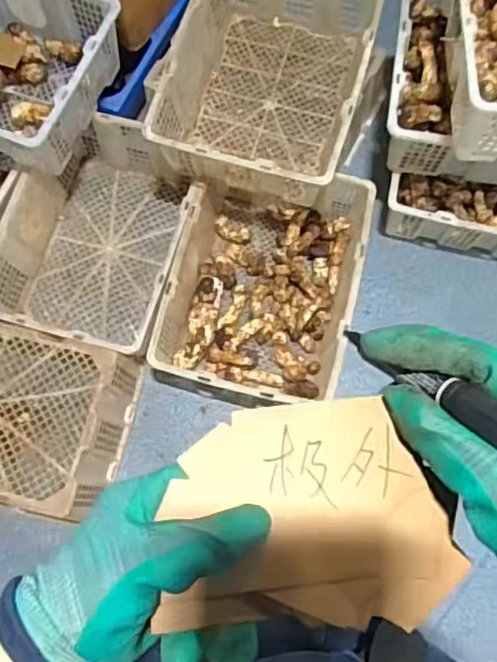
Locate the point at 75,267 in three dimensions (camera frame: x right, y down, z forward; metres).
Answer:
(-0.368, -0.137, 1.287)

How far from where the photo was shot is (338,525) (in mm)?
298

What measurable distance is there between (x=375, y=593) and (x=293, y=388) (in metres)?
0.907

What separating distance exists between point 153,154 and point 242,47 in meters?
0.288

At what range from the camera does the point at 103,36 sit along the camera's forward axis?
42.62 inches

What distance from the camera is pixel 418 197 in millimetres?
1188

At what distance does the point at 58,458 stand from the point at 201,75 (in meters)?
0.779

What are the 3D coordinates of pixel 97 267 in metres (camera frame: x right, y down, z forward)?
(-0.322, -0.135, 1.285)

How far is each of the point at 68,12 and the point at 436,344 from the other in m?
1.137

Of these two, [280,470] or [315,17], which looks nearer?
[280,470]

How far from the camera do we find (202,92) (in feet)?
3.915

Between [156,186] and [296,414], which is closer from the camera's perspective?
[296,414]

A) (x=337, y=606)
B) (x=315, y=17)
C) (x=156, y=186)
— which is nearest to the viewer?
(x=337, y=606)

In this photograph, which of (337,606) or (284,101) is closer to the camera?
(337,606)

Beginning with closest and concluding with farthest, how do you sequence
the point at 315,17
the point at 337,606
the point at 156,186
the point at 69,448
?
the point at 337,606
the point at 69,448
the point at 315,17
the point at 156,186

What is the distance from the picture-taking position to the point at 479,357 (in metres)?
0.288

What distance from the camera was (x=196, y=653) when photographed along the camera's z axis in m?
0.291

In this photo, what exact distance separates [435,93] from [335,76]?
10.03 inches

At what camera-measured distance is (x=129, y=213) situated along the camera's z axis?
1.304 metres

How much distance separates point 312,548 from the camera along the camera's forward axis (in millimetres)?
295

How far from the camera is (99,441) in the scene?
1099 mm

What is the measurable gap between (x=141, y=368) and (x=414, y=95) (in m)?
0.734

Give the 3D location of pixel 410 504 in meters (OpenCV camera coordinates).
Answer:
(0.082, 0.087, 0.308)
